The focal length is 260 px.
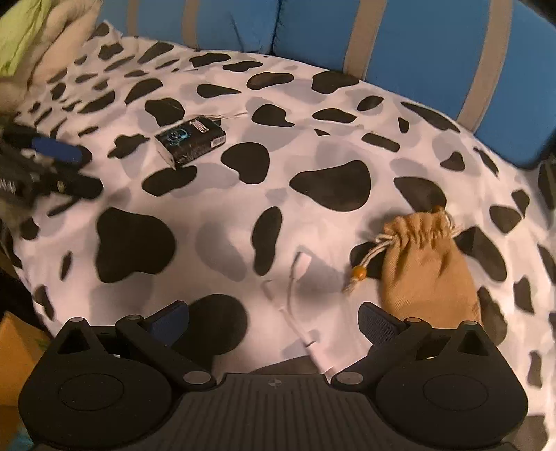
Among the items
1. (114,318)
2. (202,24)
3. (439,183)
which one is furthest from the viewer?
(202,24)

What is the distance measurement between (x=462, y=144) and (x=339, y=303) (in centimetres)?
30.5

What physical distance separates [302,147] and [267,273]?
0.16 m

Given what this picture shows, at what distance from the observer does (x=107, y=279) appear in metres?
0.19

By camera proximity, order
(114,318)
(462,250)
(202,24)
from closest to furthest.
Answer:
(114,318) < (462,250) < (202,24)

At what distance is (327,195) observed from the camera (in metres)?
0.25

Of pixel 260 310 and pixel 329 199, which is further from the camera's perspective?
pixel 329 199

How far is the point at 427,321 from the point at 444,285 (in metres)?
0.03

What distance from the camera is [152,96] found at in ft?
1.11

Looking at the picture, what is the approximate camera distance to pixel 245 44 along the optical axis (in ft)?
1.39

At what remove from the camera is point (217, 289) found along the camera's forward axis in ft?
0.64

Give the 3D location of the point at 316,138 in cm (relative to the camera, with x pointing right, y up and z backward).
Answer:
(4.8, 12.1, -28.7)

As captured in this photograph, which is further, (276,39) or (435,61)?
(276,39)

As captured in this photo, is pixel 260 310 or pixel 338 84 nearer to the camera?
pixel 260 310

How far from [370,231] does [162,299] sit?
18.9 centimetres

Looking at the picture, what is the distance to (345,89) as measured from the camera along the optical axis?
0.37 meters

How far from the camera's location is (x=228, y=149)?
0.950 ft

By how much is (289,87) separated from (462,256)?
357 mm

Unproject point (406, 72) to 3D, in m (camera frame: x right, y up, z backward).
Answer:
(0.221, 0.284, -0.327)

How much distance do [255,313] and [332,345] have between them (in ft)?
0.20

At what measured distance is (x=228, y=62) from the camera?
0.42m

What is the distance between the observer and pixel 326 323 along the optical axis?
0.605ft

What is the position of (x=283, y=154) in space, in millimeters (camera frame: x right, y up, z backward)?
(9, 98, -281)
